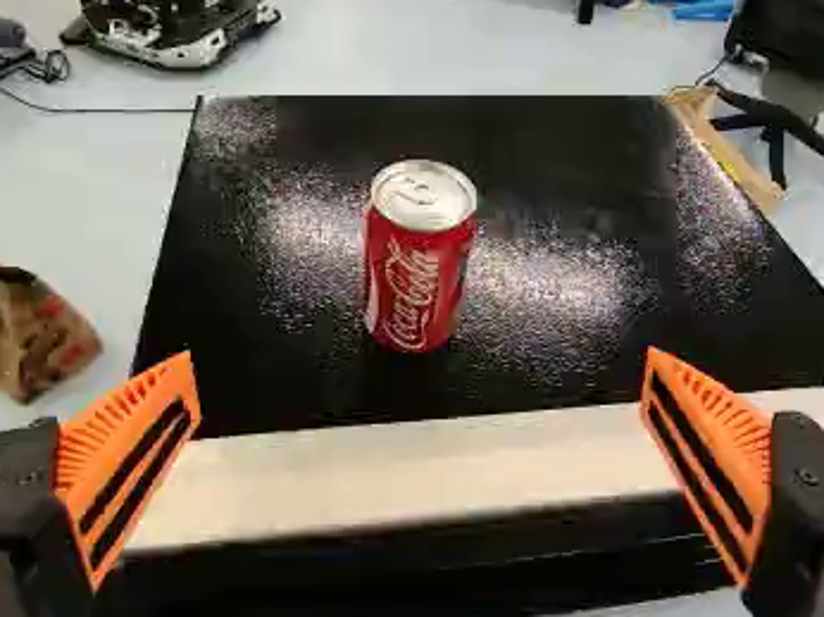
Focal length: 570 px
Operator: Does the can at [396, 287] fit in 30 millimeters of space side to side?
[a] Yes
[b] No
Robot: [b] No
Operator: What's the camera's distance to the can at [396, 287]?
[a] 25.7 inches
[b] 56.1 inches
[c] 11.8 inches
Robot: [c] 11.8 inches
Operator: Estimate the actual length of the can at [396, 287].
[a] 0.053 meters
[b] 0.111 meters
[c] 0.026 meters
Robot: [b] 0.111 meters
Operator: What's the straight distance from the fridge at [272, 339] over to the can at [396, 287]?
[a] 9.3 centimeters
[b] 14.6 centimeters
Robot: [a] 9.3 centimeters
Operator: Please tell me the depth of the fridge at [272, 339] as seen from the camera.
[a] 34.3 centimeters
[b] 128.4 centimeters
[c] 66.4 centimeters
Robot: [a] 34.3 centimeters
